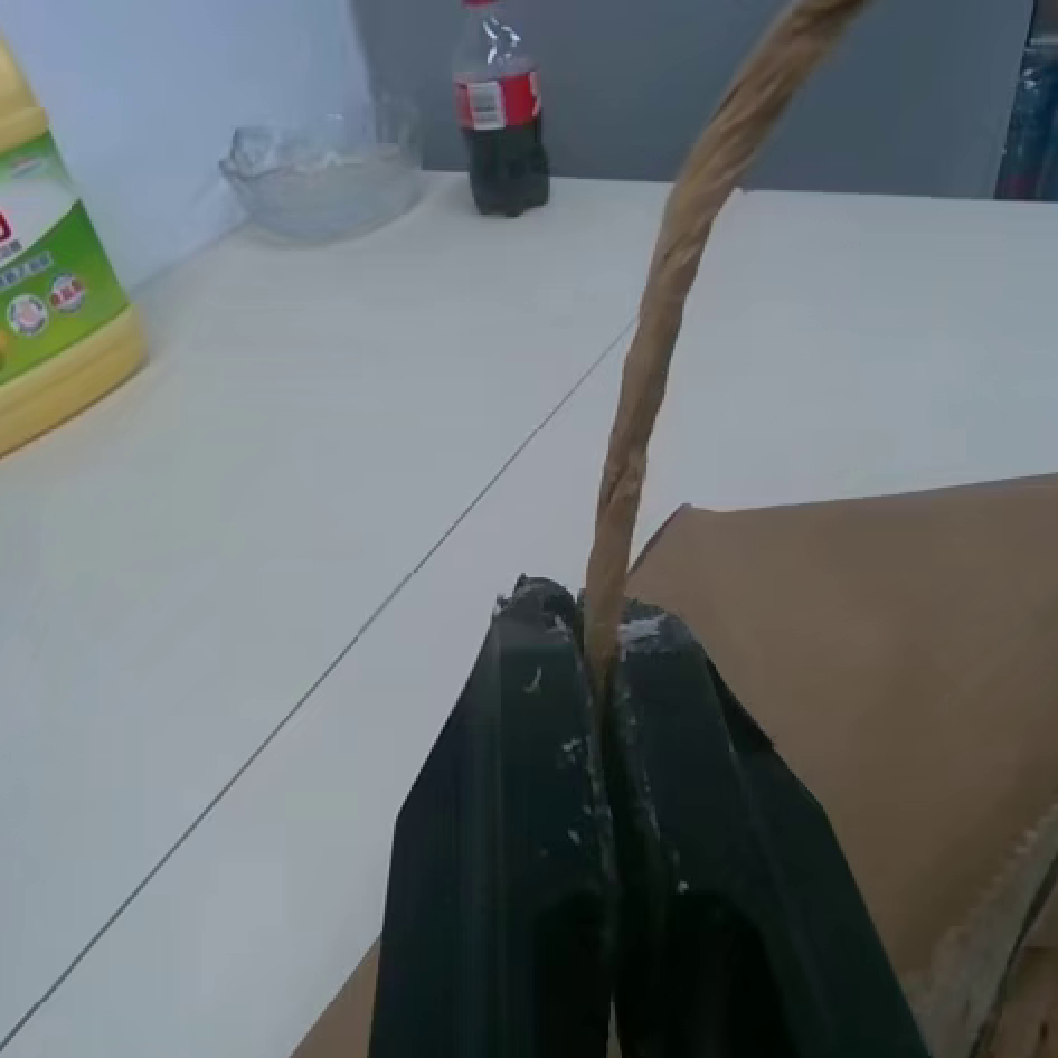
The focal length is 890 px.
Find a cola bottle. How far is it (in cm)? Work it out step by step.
Location: (497, 90)
Opposite edges: (457, 113), (539, 101)
Size in the image = √((539 − 457)² + (113 − 101)²) = 83 px
Physical size ≈ 5.8 cm
Distance from the camera = focal length × physical size / size in the image = 890 × 5.8 / 83 = 62.2 cm
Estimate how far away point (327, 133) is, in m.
0.75
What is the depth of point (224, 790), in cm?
30.8
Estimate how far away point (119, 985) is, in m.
0.26
